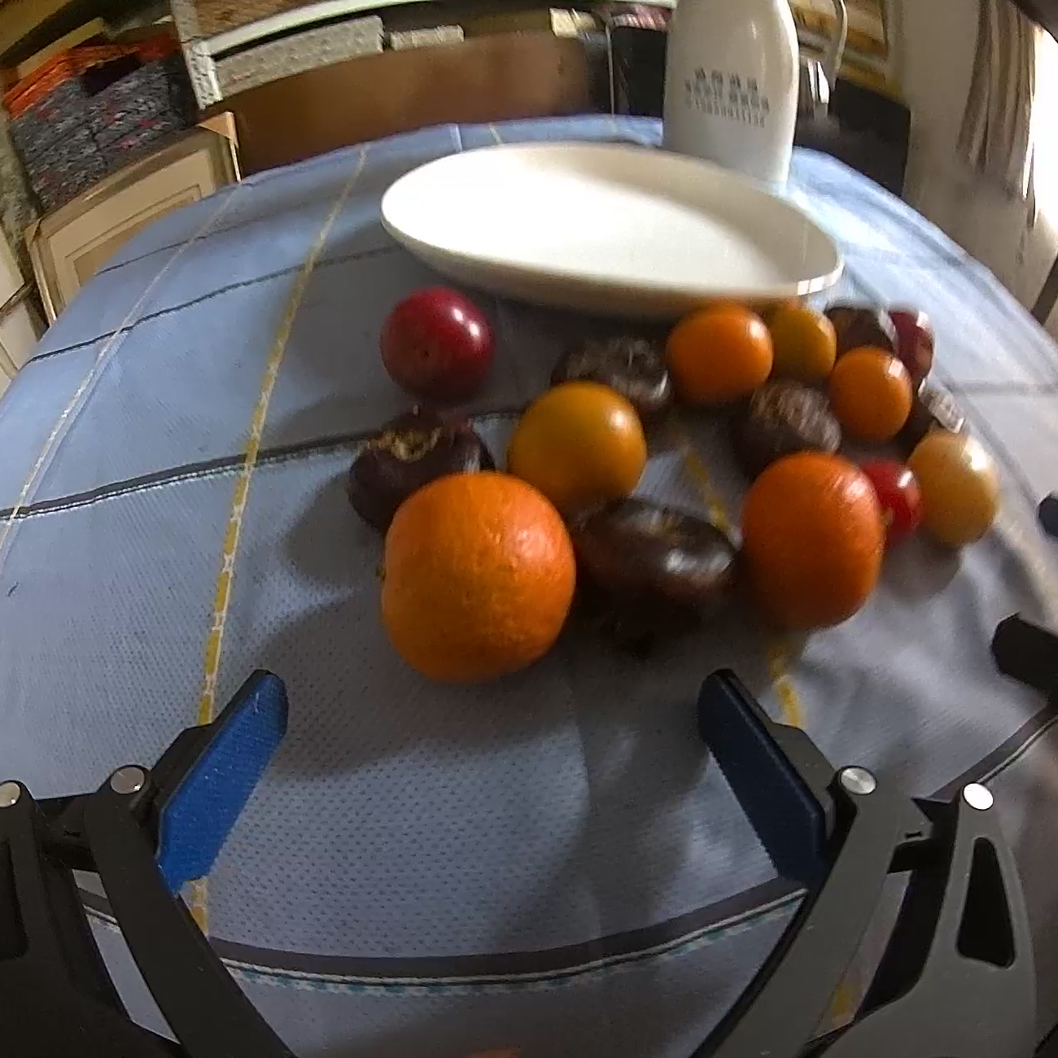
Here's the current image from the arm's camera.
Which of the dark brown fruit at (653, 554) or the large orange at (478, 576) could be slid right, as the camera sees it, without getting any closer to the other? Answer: the dark brown fruit
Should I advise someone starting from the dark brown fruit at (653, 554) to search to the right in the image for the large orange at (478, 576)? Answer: no
